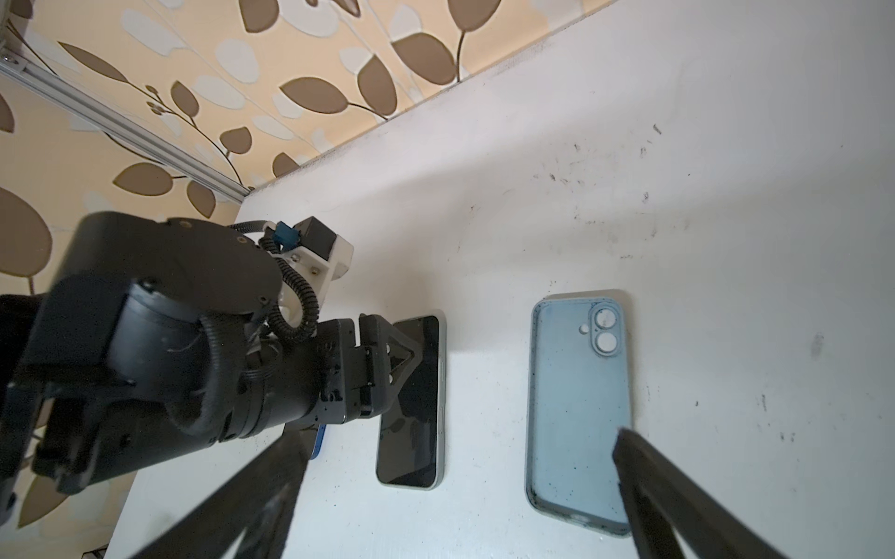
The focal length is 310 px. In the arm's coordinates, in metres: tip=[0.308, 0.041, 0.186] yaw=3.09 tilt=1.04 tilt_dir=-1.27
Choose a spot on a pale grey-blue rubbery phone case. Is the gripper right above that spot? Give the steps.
Pale grey-blue rubbery phone case: pixel (579, 392)
Where the gripper would land: (577, 452)
Gap right in the image ≈ 0.008 m
Gap up in the image ≈ 0.037 m
Image right, in the arm's axes = (cos(yaw), sin(yaw)) = (cos(3.09), sin(3.09)) = (-0.999, 0.052)
Image up, in the arm's axes = (-sin(yaw), cos(yaw)) = (-0.052, -0.999)
Move = gap right · image right + gap up · image up = 0.008 · (-0.999, 0.052) + 0.037 · (-0.052, -0.999) = (-0.010, -0.037) m
New position = tip + move = (0.308, 0.041) + (-0.010, -0.037) = (0.298, 0.004) m
Length of the move = √((-0.010)² + (-0.037)²) = 0.038 m
Lined up (within 0.02 m)? 0.038 ≥ 0.02, so no
